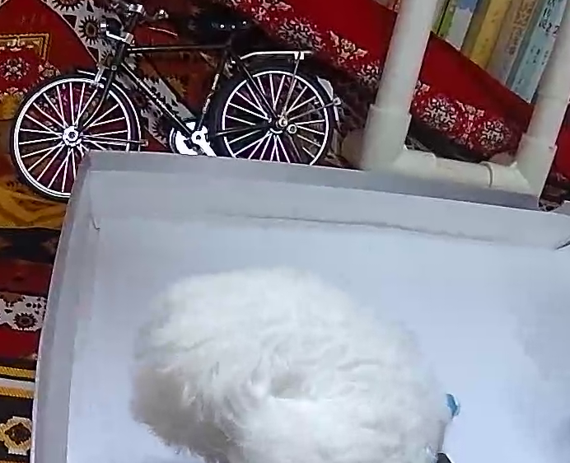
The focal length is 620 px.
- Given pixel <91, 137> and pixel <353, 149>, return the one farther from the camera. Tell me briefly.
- Of pixel <91, 137> and pixel <353, 149>, the one farther from the camera is pixel <353, 149>.
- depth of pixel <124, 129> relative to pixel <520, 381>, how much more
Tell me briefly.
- Subtracting the depth of pixel <520, 381> from that of pixel <124, 129> gives 2.3 in.
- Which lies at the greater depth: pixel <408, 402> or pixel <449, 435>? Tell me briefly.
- Given pixel <408, 402> and pixel <449, 435>, the farther one from the lens is pixel <449, 435>.
